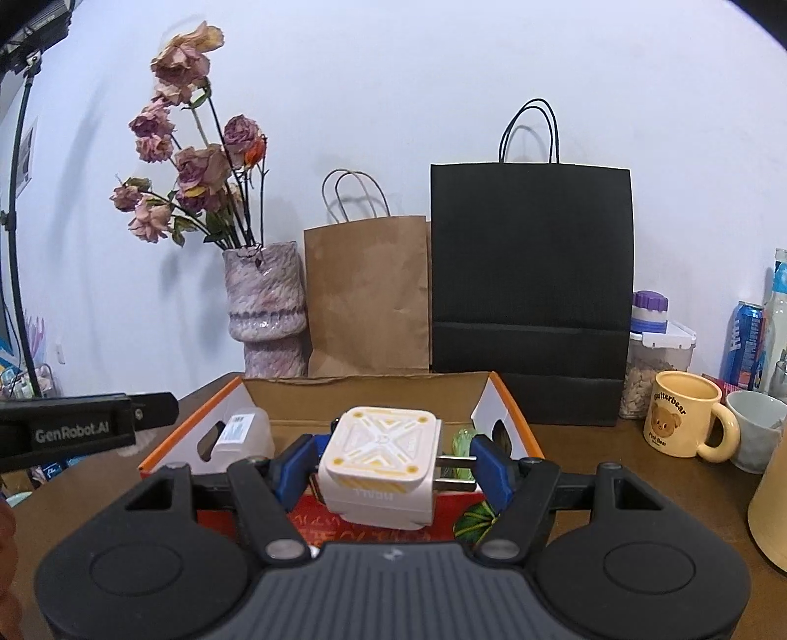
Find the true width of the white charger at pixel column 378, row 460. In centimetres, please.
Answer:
3.8 cm
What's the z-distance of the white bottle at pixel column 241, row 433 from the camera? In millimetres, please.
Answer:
322 mm
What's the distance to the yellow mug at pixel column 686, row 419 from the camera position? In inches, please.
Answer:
12.2 in
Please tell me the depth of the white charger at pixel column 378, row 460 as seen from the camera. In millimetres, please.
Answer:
118 mm
